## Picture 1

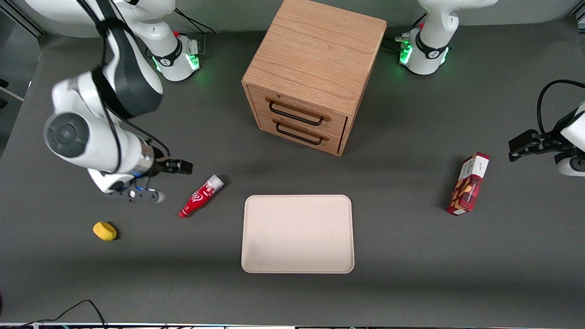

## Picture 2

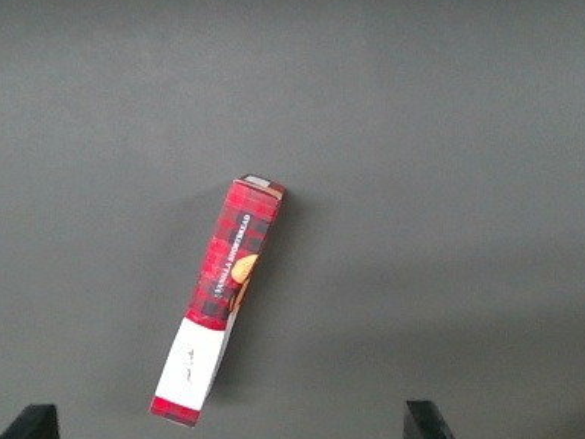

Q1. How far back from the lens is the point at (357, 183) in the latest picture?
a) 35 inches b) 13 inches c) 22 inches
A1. c) 22 inches

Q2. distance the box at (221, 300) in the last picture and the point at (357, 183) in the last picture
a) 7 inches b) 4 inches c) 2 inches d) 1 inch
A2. a) 7 inches

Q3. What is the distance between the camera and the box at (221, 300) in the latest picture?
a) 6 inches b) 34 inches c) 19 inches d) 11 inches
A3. c) 19 inches

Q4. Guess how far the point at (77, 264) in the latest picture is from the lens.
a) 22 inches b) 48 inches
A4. a) 22 inches

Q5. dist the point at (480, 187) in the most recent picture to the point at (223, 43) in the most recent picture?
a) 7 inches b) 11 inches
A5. b) 11 inches

